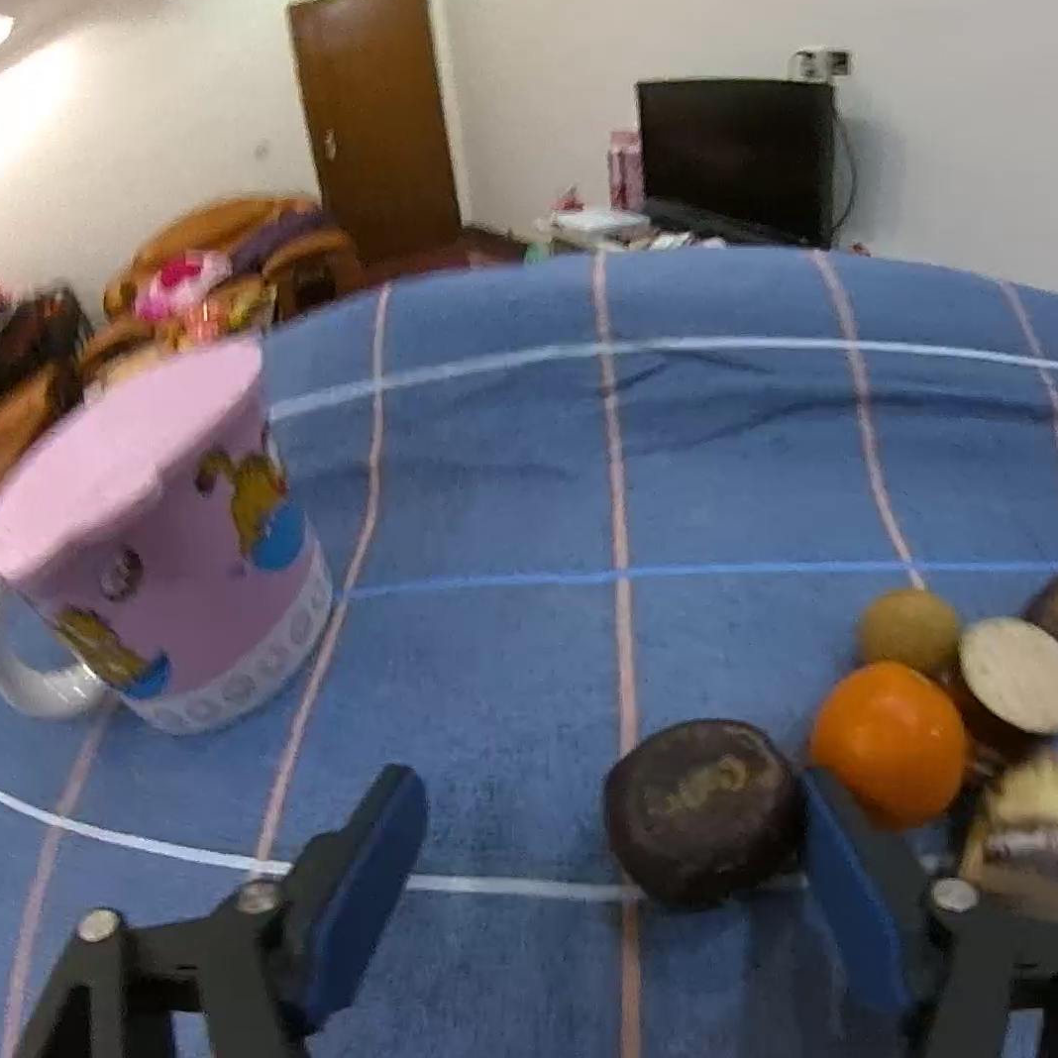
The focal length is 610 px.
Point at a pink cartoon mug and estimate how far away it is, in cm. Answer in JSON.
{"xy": [152, 528], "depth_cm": 10.6}
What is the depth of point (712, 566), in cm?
17.8
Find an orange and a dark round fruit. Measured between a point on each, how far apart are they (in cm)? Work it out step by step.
Orange: at (889, 729), depth ≈ 11.0 cm
Dark round fruit: at (701, 800), depth ≈ 10.8 cm
Gap across the image ≈ 4.0 cm
Depth gap = 11.0 - 10.8 = 0.2 cm
Straight-line distance = sqrt(gap across the image^2 + depth gap^2) = sqrt(4.0^2 + 0.2^2) = 4.0 cm
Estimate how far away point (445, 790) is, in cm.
13.6
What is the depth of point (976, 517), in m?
0.185
